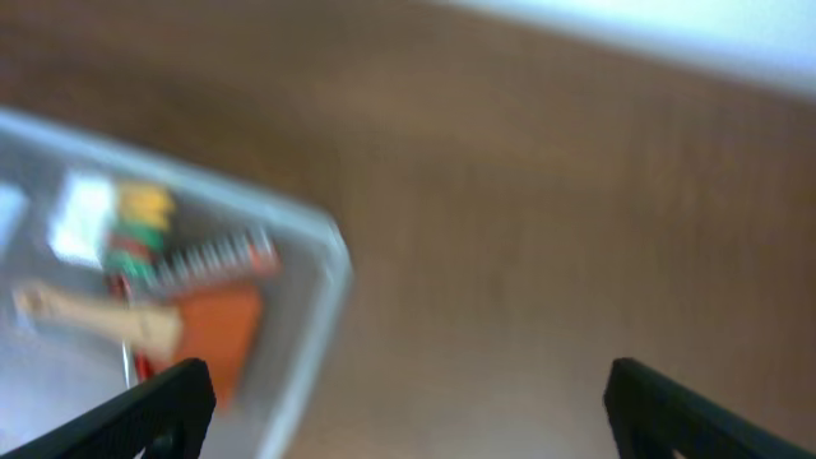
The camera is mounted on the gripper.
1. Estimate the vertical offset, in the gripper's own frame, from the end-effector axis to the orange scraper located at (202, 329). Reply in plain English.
The up/down move of the end effector in its own frame that lines it up with the orange scraper located at (202, 329) is 13.9 centimeters down.
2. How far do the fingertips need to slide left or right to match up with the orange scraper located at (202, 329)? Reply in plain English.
The left-right offset of the orange scraper located at (202, 329) with respect to the end effector is 16.3 centimeters to the left.
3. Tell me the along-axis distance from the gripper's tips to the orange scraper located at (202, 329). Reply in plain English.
Along where the gripper points, the separation between its tips and the orange scraper located at (202, 329) is 19.2 centimeters.
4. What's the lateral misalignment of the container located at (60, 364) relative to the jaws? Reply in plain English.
The horizontal offset in the image from the tool tip to the container located at (60, 364) is 30.4 centimeters to the left.
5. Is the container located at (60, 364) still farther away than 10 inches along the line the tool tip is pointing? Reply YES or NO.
NO
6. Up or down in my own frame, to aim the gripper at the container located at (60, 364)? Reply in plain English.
In gripper coordinates, the vertical direction toward the container located at (60, 364) is down.
